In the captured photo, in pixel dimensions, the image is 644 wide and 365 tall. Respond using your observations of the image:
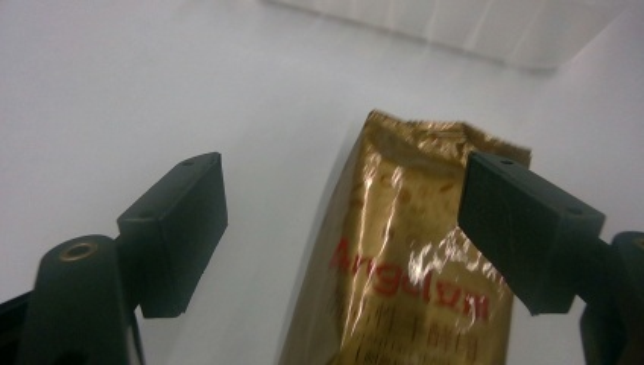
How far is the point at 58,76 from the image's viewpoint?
216 mm

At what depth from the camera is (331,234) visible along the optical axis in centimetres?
13.5

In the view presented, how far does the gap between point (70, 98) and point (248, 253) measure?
0.159m

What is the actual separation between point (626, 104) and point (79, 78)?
339 mm

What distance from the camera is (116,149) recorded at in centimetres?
18.8

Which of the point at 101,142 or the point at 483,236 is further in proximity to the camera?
the point at 101,142

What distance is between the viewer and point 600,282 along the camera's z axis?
0.214ft

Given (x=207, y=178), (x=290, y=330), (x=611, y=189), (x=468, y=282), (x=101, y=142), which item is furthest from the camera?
(x=101, y=142)

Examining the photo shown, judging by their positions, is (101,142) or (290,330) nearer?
(290,330)

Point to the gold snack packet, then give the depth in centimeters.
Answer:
[410,257], 11.9 centimeters

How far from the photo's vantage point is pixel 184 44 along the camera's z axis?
0.224 metres

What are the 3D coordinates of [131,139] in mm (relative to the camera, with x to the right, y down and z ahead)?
(-110, -25, 191)

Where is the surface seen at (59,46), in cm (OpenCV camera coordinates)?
(-18.3, -9.5, 22.9)

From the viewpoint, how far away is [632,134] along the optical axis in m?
0.181

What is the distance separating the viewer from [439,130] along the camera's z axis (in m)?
0.151

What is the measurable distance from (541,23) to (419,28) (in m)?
0.064

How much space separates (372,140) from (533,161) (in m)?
0.099

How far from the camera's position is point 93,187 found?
0.178 m
